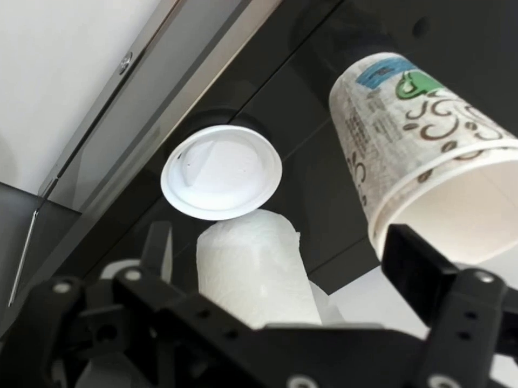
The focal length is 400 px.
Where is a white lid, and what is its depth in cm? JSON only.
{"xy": [222, 172], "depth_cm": 32.0}
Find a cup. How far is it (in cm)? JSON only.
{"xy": [425, 129], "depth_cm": 19.5}
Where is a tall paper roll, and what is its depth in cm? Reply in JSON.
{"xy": [256, 264], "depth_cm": 32.4}
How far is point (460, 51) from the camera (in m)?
0.27
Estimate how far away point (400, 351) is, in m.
0.09
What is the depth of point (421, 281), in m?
0.13
